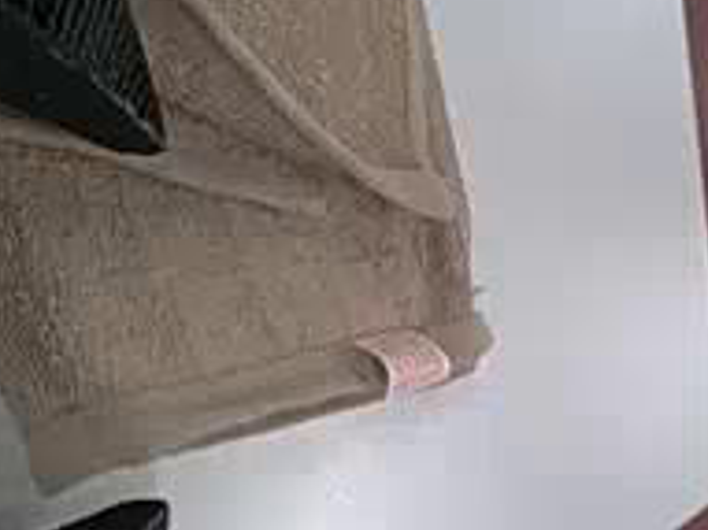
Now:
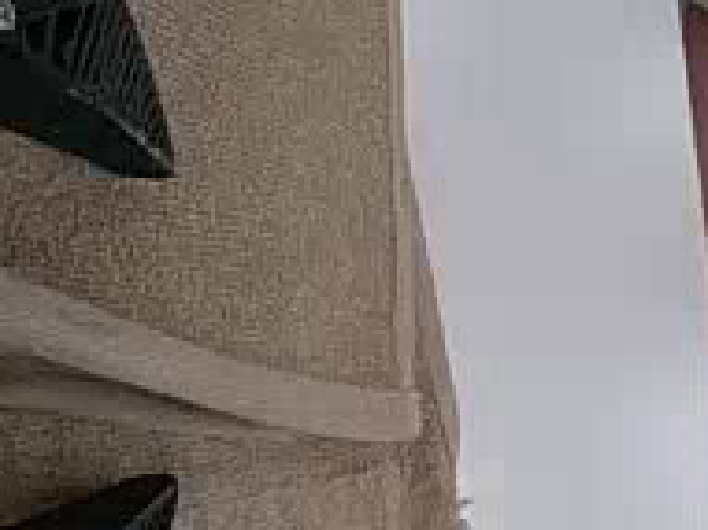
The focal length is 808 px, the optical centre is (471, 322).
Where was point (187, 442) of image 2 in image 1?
[231, 211]
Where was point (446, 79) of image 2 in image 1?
out of view
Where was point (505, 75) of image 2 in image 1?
out of view
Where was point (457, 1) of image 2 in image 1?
out of view
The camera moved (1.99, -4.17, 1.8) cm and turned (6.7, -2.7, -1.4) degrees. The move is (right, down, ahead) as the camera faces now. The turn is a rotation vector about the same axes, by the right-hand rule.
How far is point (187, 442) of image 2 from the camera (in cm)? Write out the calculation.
Same point in image 1: (231, 211)
Lens distortion: small
Corrected for the turn = (231, 211) rotated by (-6.7, 2.7, 1.4) degrees = (276, 302)
Shift in y = 302 - 442 = -140 px
Pixels from centre = 302 - 322 = -20 px
Depth = (focal length × move down - pixels from centre × move ahead) / shift = (808 × (-4.17) - (-20) × 1.8) / (-140) = (-3369.36 - (-36)) / (-140) = -3333.36 / (-140) = 23.8 cm
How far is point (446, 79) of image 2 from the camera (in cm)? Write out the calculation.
Same point in image 1: out of view, so can't triangulate
Estimated depth ≈ 34.3 cm
